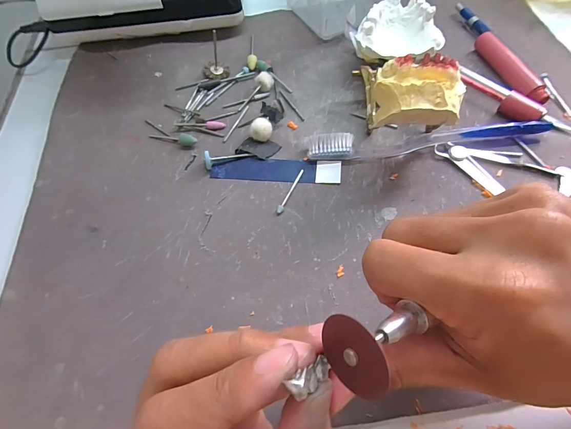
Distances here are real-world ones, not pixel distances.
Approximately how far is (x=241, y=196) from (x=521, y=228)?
0.186m

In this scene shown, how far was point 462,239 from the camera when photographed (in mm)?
118

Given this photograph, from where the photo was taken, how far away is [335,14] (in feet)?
1.144

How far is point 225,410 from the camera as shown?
90 mm

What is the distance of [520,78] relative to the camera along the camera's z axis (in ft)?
0.920

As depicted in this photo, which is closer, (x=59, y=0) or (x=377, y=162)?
(x=377, y=162)

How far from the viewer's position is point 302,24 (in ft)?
1.141

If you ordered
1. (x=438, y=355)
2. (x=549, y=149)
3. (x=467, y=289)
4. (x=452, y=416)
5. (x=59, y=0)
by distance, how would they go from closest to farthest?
1. (x=467, y=289)
2. (x=438, y=355)
3. (x=452, y=416)
4. (x=549, y=149)
5. (x=59, y=0)

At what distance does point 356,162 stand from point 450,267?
16.6 centimetres

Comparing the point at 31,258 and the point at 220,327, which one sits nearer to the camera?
the point at 220,327

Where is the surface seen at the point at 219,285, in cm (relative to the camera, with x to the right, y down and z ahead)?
(-4.5, 4.7, 22.1)

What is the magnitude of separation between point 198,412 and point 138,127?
26.4 centimetres

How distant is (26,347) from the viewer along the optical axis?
0.675 ft

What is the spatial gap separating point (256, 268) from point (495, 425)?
0.533 feet

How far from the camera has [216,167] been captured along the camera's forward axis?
0.266 m

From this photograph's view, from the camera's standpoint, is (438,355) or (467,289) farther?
(438,355)

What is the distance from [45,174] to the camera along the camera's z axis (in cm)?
27.1

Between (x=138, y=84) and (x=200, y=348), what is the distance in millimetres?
293

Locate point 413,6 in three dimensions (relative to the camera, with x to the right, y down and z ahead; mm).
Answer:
(113, -183, 288)

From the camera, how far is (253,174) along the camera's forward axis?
26.2 cm

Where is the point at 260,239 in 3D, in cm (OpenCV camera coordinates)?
(-1.8, 1.8, 23.5)

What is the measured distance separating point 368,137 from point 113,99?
23.9 centimetres

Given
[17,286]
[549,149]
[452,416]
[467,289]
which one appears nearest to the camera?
[467,289]
